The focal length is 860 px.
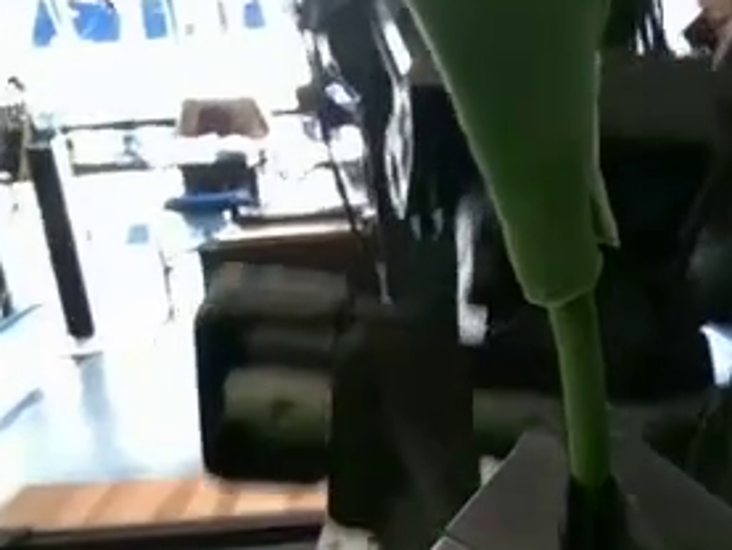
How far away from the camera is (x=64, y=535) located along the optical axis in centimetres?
69.5

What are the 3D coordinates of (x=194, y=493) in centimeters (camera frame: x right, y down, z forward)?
(-14.4, 18.8, 75.8)

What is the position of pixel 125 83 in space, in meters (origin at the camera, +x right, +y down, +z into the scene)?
(-1.110, -0.900, 4.335)

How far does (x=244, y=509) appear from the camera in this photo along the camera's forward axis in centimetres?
71.0

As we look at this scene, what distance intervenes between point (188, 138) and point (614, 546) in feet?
14.114

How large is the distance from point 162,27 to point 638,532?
448.9 cm

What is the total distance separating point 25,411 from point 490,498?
352.6cm

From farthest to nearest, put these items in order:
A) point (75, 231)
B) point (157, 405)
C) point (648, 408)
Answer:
point (75, 231), point (157, 405), point (648, 408)

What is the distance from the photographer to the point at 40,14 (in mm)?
4312

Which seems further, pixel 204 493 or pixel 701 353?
pixel 204 493

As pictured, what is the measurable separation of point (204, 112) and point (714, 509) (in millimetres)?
4318

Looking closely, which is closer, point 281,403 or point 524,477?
point 524,477

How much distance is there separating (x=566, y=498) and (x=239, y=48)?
4402 mm

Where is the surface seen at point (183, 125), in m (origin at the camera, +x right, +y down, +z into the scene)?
(-0.831, -0.695, 4.254)

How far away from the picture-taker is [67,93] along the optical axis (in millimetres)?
4350

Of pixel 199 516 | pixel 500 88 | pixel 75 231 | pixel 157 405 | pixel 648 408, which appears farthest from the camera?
pixel 75 231

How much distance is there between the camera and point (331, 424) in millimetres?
203

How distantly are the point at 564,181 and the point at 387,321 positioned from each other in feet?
0.399

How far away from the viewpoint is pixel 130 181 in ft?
14.100

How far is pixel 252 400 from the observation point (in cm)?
20.6

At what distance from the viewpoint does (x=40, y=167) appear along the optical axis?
389.2 centimetres

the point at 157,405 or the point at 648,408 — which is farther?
the point at 157,405

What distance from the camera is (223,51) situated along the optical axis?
4.304 metres
